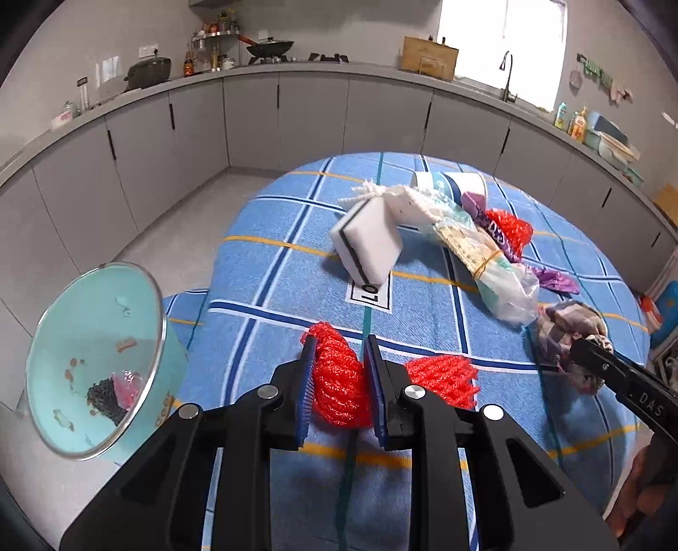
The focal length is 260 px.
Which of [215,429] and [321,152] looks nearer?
[215,429]

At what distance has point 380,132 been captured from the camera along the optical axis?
121.5 centimetres

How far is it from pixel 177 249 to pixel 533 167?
6.241 ft

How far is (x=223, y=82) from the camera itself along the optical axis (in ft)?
3.803

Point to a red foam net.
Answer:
[341, 388]

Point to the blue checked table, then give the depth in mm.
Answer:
(271, 271), 204 mm

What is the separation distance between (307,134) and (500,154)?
1072 mm

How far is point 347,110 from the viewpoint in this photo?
1171 mm

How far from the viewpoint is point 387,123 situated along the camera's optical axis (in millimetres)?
1165

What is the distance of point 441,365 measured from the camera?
12.6 cm

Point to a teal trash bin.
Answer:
[95, 356]

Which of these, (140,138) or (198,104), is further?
(198,104)

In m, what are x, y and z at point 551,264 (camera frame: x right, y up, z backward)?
(0.289, 0.019, -0.269)

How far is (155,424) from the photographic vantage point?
0.152 meters

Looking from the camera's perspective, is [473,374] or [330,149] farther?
[330,149]

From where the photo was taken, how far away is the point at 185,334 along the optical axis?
15.99 inches

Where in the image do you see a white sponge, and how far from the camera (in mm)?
(373, 246), 188 mm

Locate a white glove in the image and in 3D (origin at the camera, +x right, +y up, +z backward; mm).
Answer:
(407, 204), at (53, 58, -193)

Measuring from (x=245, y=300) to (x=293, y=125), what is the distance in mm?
1451

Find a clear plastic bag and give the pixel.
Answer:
[496,271]

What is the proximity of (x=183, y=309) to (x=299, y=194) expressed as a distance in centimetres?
33.9

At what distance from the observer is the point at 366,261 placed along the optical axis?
19.1cm

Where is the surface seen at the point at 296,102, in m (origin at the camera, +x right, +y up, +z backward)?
(-0.238, 0.974, -1.198)
